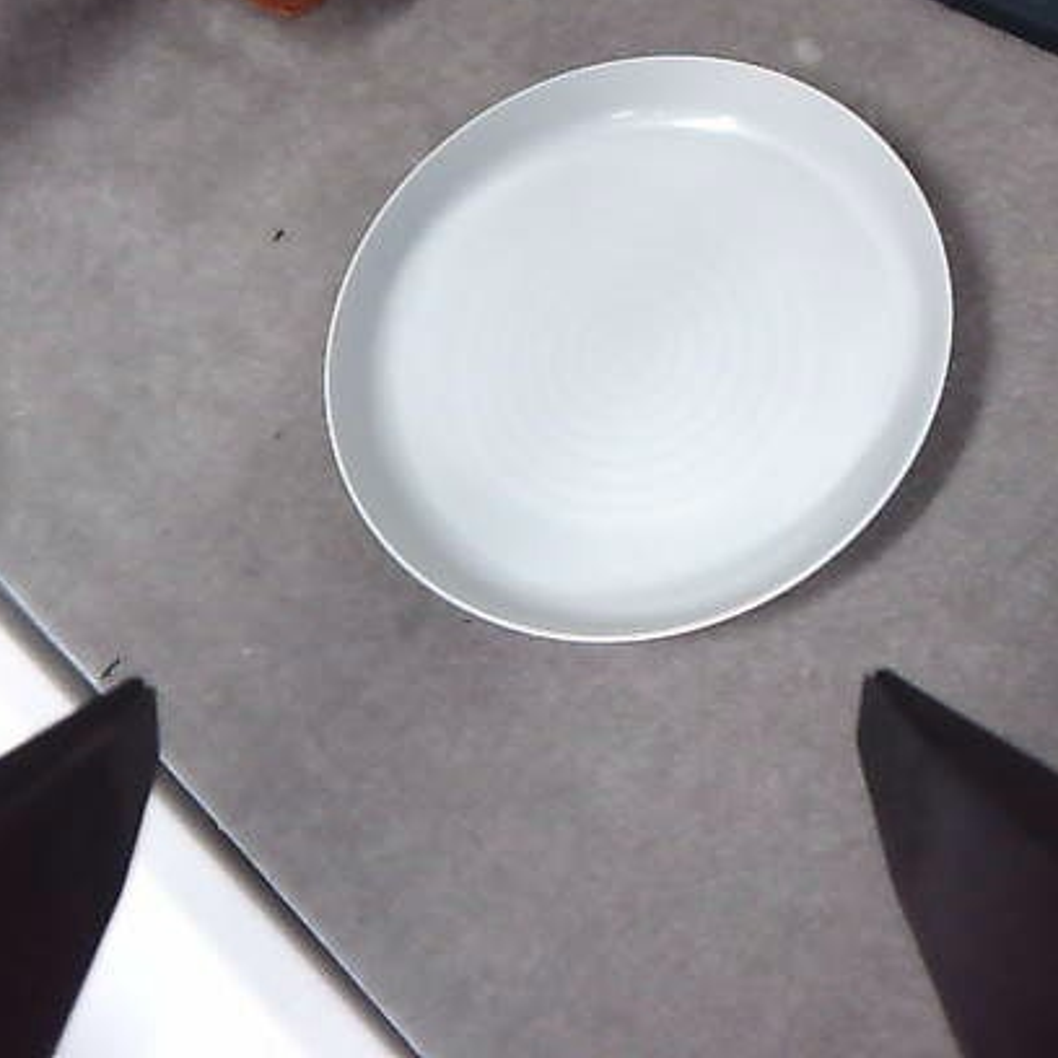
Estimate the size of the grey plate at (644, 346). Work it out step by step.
True span: about 18.5 cm
Edge pixels: (325, 350), (950, 350)
Span in the image = 950 - 325 = 625 px
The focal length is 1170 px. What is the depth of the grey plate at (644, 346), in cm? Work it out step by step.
Distance from the camera = focal length * true span / span in the image = 1170 * 18.5 / 625 = 34.6 cm
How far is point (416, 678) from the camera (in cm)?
34.5
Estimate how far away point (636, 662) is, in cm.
32.5
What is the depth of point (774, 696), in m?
0.311
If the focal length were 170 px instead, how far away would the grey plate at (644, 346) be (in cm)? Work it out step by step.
Distance from the camera = focal length * true span / span in the image = 170 * 18.5 / 625 = 5.0 cm
